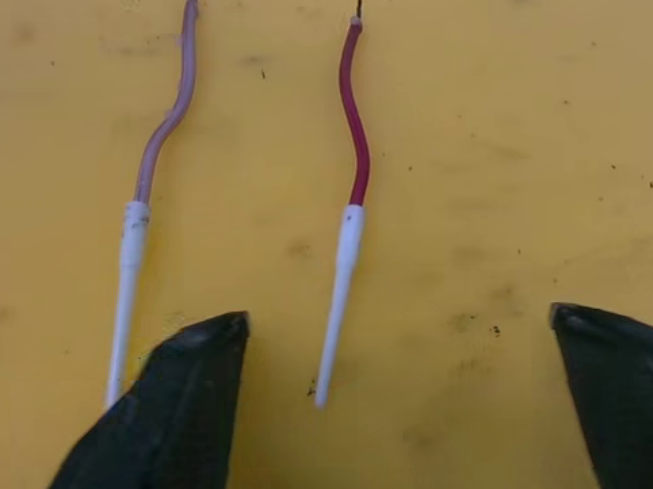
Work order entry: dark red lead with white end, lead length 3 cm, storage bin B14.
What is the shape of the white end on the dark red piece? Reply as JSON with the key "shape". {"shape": "long, thin and tapered"}
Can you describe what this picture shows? Two thin wire-like pieces, one purplish and one dark red, each with a white tapered end, lie on a speckled yellow surface between black gripper fingers.
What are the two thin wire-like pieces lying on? A yellow surface
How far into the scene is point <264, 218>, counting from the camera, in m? 0.122
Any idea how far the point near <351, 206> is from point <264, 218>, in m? 0.020
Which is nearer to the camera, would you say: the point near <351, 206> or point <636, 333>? point <636, 333>
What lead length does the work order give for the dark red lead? The work order gives a lead length of 3 cm.
